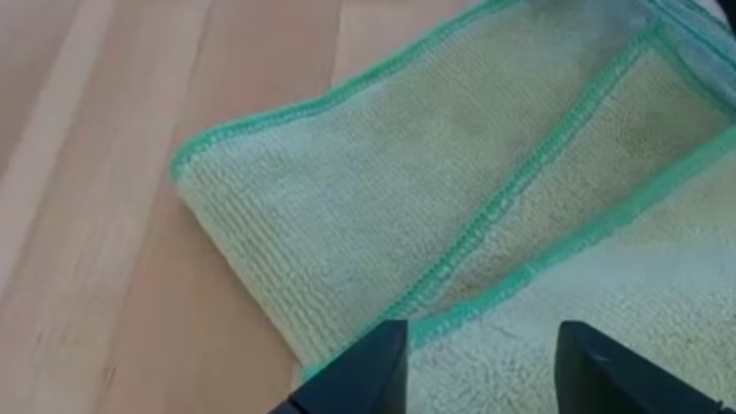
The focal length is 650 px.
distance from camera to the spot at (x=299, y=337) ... 0.175 m
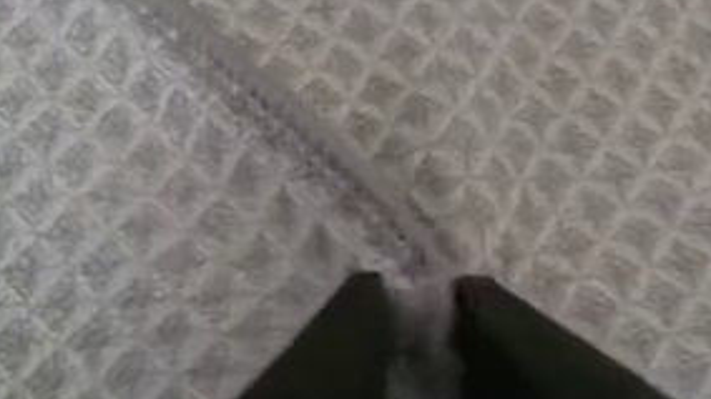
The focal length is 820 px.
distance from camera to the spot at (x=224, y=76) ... 0.114 m
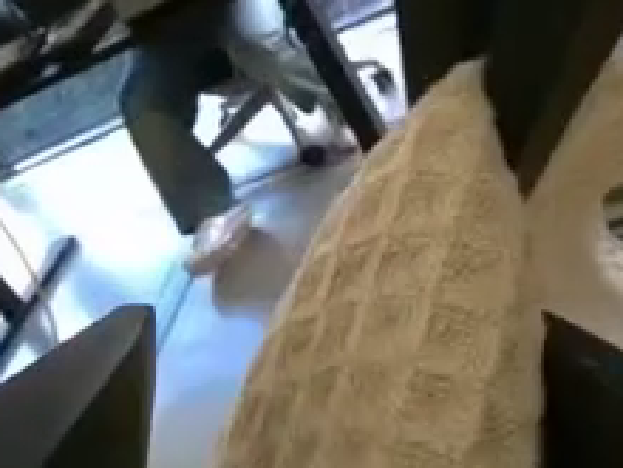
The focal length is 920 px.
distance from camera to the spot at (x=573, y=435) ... 0.088 m
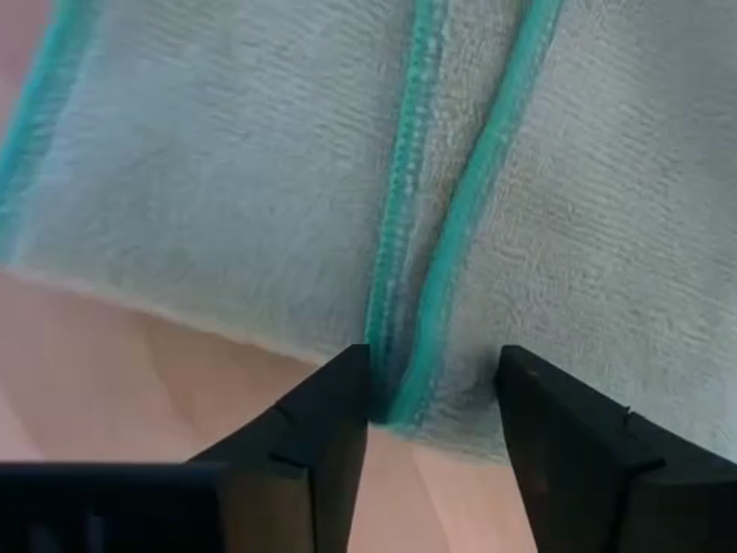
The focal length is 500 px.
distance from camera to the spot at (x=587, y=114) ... 0.109 m
